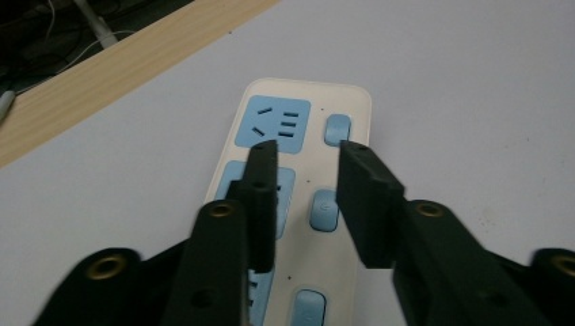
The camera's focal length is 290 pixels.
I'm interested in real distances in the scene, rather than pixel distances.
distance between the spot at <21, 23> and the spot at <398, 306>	1789 millimetres
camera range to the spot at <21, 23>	1272 millimetres
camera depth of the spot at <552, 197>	149 millimetres
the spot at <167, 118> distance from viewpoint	199 millimetres
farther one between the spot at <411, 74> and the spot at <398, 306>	the spot at <411, 74>
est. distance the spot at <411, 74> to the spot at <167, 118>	168 millimetres
